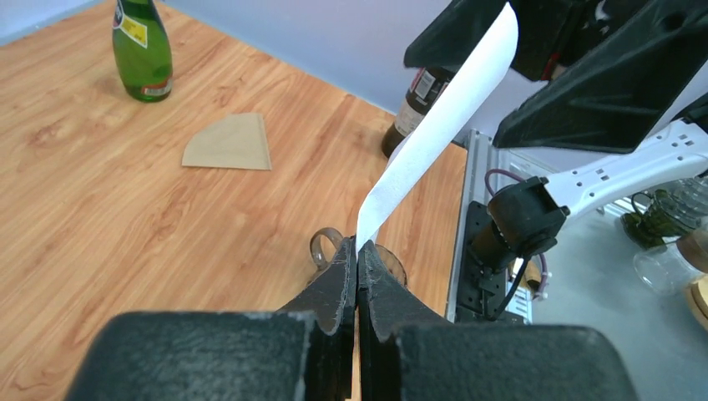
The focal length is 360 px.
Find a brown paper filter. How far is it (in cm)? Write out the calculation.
Location: (230, 145)
Edges: (192, 138), (266, 141)
Size in the image = √((266 - 192)² + (141 - 138)²) = 74 px
Physical size ≈ 10.3 cm
Distance from the camera = focal length · physical size / size in the image = 360 · 10.3 / 74 = 50.1 cm
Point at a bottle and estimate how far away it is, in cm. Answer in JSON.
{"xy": [141, 43], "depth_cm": 44.8}
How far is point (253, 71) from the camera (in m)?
0.639
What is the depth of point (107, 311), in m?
0.353
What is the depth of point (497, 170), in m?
0.679
